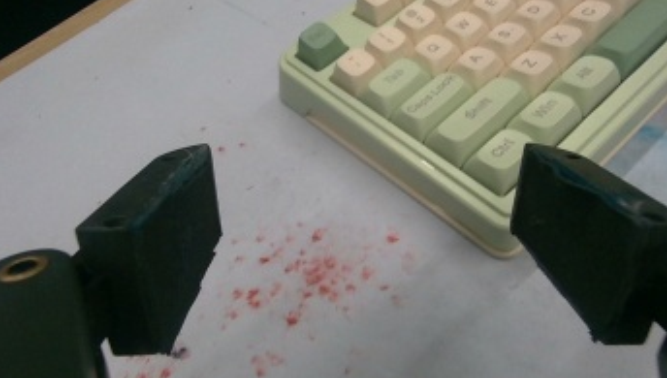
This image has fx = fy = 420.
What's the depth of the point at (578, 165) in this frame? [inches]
Roughly 3.5 inches.

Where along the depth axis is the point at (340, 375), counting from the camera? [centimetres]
14.3 centimetres or so.

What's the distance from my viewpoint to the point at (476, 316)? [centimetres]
Close to 14.2 centimetres.

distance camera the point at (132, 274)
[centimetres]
The point at (132, 274) sits about 7.3 centimetres away.

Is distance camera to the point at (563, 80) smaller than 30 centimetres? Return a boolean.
True

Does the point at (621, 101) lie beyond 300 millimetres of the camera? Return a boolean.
False

